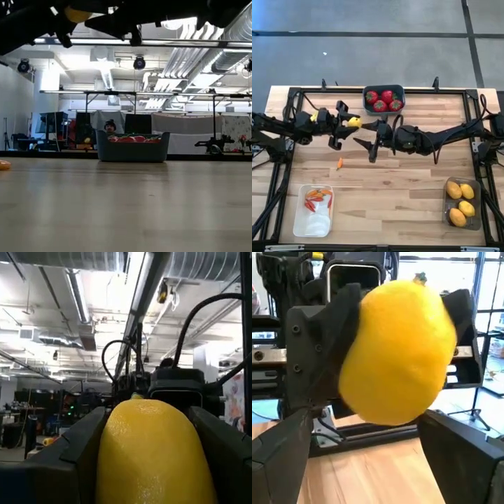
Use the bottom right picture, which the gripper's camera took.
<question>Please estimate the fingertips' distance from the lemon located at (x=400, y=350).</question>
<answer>4.1 cm.</answer>
